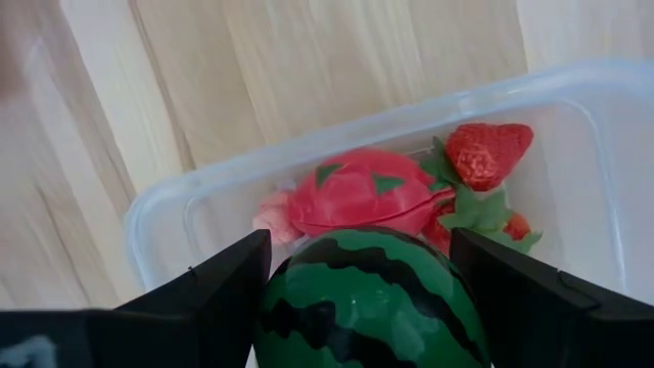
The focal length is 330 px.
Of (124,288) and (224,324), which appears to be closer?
(224,324)

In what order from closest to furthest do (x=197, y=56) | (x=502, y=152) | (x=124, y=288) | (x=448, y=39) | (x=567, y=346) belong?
(x=567, y=346) < (x=502, y=152) < (x=448, y=39) < (x=197, y=56) < (x=124, y=288)

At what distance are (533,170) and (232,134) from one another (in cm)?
16.4

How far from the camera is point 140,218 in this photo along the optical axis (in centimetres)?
21.4

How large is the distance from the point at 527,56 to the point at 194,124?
18.1cm

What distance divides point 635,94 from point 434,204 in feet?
0.368

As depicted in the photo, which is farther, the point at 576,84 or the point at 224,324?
the point at 576,84

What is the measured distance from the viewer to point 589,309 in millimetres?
57

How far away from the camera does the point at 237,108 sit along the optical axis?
188 millimetres

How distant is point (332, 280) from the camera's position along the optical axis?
7.2 cm

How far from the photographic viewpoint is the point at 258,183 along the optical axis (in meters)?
0.195

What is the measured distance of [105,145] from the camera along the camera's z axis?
0.208m

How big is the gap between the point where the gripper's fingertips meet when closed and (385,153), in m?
0.053

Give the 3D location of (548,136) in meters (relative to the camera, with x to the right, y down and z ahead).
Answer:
(0.110, -0.025, 0.163)

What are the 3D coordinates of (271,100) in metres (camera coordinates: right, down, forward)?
(-0.032, -0.047, 0.184)

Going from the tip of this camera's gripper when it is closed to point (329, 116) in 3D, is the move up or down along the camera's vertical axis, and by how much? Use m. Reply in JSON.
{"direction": "up", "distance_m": 0.056}

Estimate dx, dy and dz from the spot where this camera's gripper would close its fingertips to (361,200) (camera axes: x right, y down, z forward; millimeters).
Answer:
(3, -12, 29)

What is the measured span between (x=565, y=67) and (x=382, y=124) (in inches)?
3.54

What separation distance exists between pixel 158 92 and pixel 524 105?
20.1 cm

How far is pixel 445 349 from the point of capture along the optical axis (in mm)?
65

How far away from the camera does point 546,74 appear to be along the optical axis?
6.22 inches

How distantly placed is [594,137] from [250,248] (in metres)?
0.172

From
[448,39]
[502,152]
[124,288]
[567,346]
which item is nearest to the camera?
[567,346]

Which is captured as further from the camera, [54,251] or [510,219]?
[54,251]

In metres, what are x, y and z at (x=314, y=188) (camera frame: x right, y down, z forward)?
(-0.006, 0.001, 0.147)

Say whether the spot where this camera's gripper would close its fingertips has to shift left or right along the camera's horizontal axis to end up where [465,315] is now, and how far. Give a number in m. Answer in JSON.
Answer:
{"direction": "right", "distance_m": 0.020}

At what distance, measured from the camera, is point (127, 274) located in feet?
0.740
